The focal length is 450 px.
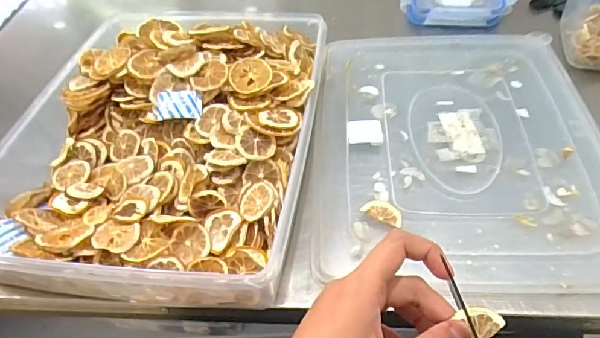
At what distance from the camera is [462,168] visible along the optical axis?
44.1 centimetres

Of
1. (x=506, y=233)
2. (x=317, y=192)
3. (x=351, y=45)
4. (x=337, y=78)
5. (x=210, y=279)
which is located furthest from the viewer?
(x=351, y=45)

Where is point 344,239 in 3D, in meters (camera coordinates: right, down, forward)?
(0.039, 0.062, 0.398)

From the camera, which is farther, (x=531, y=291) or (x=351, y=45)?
(x=351, y=45)

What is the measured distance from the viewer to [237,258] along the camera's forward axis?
1.187ft

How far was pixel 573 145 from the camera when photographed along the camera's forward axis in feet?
1.45

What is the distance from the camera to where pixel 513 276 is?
36.3 cm

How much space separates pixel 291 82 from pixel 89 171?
22.3 centimetres

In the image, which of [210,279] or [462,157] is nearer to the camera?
[210,279]

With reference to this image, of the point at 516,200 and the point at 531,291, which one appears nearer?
the point at 531,291

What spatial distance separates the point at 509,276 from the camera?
364 millimetres

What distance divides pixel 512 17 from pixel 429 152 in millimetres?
337

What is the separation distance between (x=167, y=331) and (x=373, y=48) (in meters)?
0.46

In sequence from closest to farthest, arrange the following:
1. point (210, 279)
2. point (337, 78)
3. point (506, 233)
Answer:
point (210, 279), point (506, 233), point (337, 78)

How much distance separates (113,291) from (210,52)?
0.25 meters

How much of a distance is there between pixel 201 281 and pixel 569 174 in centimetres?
34.6

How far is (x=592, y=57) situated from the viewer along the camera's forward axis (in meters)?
0.52

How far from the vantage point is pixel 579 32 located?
21.01 inches

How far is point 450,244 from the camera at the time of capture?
0.38 metres

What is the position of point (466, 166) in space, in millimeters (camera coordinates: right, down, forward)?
(162, -2, 440)

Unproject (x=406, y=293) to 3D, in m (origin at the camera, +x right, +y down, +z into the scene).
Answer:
(0.065, 0.076, 0.277)

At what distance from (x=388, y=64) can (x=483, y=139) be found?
0.535 ft

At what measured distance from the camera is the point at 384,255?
0.875 ft
